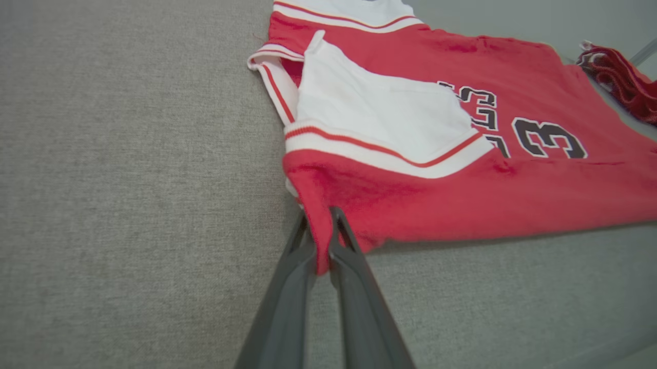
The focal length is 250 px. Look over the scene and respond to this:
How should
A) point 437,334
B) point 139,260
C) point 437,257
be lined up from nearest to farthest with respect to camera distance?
point 139,260, point 437,334, point 437,257

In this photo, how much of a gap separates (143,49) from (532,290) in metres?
0.319

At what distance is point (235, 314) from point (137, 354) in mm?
41

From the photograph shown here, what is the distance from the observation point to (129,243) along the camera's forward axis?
117 mm

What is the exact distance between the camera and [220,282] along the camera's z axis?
120 millimetres

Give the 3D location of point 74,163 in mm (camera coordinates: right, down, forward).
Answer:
(-134, -17, 127)

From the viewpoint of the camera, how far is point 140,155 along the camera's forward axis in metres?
0.137

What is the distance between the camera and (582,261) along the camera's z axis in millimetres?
184

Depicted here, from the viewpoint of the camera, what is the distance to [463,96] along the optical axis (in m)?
0.231

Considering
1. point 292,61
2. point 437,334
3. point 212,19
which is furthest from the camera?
point 212,19

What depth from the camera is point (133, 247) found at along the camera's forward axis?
0.117m

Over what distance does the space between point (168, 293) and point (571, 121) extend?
1.241 ft

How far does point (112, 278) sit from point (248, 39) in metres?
0.198

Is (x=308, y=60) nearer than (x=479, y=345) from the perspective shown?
No

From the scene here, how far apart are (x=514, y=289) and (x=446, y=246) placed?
2.10 inches

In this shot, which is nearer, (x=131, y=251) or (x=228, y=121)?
(x=131, y=251)

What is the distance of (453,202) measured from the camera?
0.521 ft

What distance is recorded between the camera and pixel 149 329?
0.106 m

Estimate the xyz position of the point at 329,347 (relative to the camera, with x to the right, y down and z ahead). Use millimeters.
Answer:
(0, 73, 120)

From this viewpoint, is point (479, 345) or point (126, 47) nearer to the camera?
point (479, 345)

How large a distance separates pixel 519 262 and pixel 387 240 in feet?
0.327

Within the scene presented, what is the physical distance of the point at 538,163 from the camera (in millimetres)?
204

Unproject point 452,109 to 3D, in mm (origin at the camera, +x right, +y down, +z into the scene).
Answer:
(95, -66, 192)
